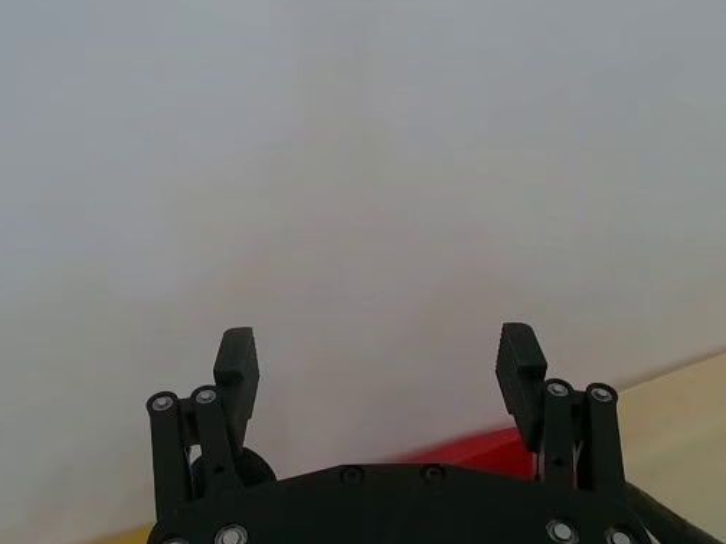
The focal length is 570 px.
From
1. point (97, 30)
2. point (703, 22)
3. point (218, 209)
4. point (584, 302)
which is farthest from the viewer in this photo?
point (584, 302)

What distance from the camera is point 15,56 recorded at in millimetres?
197

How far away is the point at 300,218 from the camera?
25.9cm

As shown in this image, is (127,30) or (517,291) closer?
(127,30)

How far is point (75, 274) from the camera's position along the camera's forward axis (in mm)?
236

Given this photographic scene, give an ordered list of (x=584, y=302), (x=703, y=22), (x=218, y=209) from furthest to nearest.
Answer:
(x=584, y=302)
(x=703, y=22)
(x=218, y=209)

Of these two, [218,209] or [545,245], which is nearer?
[218,209]

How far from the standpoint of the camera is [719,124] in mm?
347

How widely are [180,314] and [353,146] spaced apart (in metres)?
0.111

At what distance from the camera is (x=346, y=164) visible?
0.840ft

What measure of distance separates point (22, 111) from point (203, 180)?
68 mm

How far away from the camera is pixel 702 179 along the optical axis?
369 mm

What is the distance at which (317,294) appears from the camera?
281 mm

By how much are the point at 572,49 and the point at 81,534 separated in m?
0.367

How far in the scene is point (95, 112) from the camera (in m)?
0.210

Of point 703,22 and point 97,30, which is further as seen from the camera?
point 703,22

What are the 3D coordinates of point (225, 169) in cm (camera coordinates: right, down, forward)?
(-5.7, -4.2, 23.5)

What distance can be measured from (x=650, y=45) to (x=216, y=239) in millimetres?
239

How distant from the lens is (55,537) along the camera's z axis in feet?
1.002

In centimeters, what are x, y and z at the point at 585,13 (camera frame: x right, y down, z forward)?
(10.4, -12.1, 26.9)

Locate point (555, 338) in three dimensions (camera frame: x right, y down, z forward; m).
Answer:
(0.131, 0.046, 0.386)

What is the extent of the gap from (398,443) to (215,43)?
0.821ft
